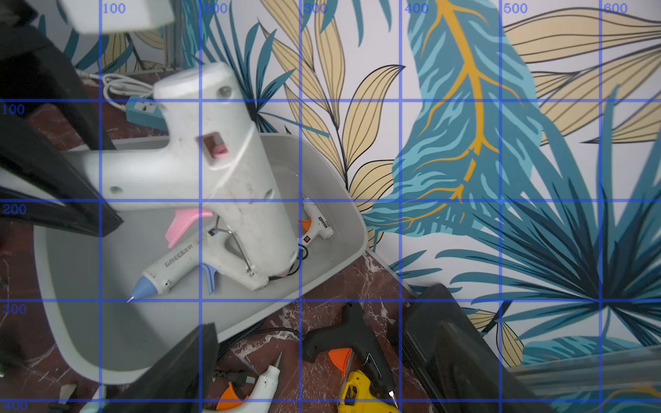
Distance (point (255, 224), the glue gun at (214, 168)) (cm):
4
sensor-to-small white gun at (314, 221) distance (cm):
53
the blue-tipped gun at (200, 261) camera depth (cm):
37
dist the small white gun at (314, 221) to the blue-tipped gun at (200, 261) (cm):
24
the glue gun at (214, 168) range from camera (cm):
12
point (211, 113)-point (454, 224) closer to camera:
point (211, 113)
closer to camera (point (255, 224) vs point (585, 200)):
point (255, 224)
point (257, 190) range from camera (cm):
14
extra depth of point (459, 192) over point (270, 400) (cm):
13
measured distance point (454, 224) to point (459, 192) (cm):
7
